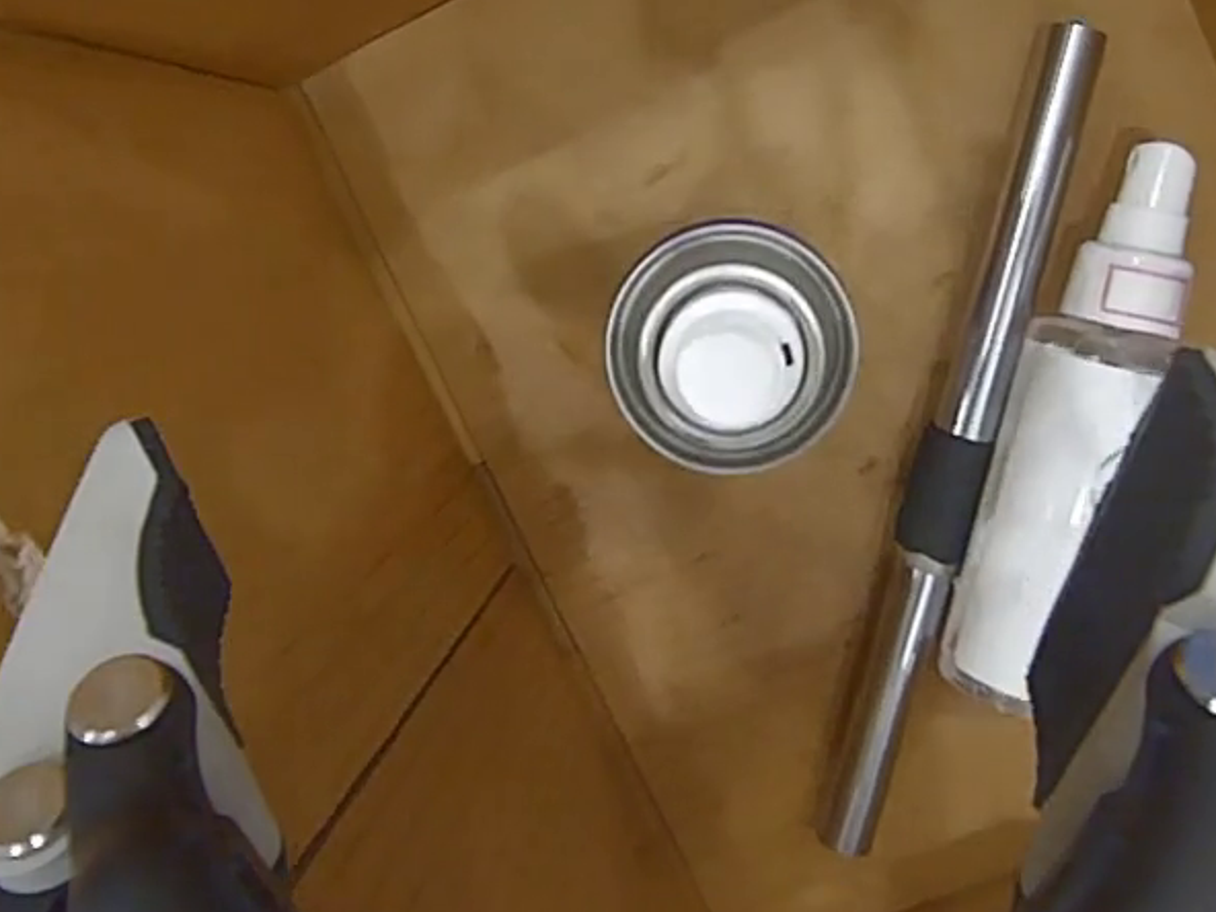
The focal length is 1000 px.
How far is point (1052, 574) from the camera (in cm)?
23.5
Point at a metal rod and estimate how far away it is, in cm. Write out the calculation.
Location: (947, 469)
Endpoints: (837, 851), (1081, 21)
Size in the image = √((1081 − 837)² + (851 − 21)²) = 865 px
Real size ≈ 22.9 cm
Depth = focal length × real size / size in the image = 1000 × 22.9 / 865 = 26.5 cm
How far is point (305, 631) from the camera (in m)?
0.180
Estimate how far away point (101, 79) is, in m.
0.189
